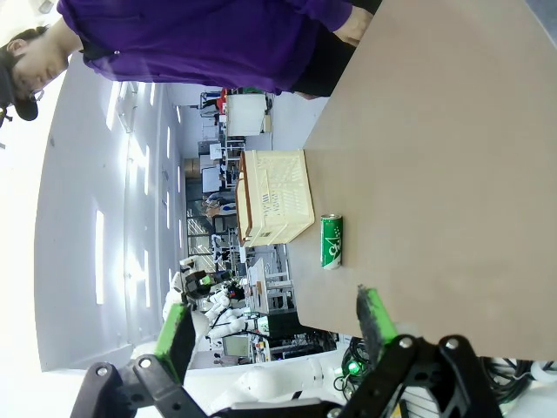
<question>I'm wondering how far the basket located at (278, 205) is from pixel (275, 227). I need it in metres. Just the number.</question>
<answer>0.073</answer>
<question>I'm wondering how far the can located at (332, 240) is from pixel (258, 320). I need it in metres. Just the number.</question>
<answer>2.546</answer>
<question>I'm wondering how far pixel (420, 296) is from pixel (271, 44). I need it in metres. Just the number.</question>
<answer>0.646</answer>
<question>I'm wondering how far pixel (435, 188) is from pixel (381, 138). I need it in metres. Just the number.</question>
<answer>0.172</answer>
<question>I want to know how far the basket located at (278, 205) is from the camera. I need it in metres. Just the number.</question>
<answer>0.953</answer>
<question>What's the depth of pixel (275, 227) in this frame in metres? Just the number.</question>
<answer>0.972</answer>
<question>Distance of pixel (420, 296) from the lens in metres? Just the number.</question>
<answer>0.465</answer>
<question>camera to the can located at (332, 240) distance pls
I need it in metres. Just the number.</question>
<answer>0.772</answer>
